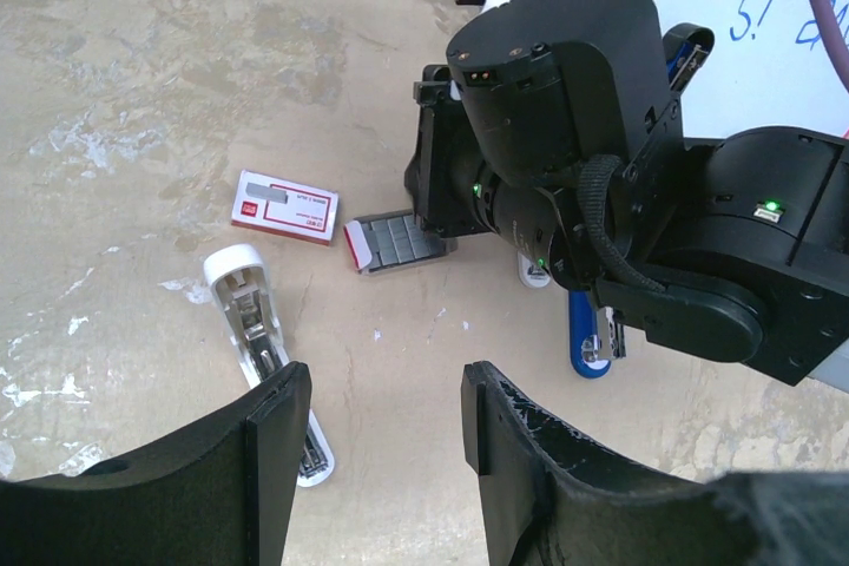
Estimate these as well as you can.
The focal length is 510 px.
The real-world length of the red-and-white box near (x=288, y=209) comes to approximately 6.9cm.
